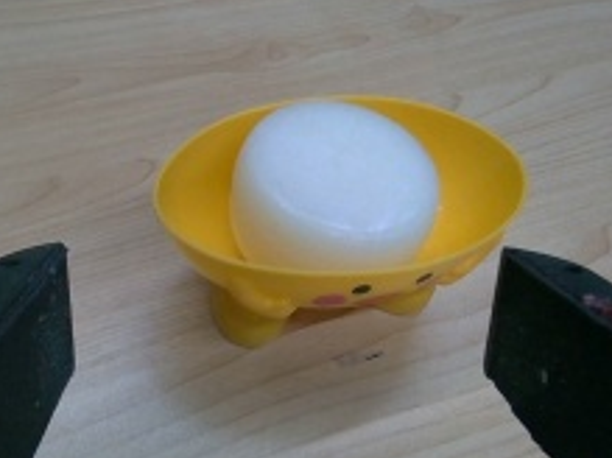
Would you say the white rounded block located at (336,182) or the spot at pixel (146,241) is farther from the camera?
the spot at pixel (146,241)
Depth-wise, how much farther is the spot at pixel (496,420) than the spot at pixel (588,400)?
0.141 m
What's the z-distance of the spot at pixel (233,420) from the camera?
0.199 m
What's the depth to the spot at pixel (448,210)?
0.227 m
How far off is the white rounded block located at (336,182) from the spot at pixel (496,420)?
0.106 m
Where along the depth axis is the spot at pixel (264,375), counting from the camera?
0.212 m
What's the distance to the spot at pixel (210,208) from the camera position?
0.207 m
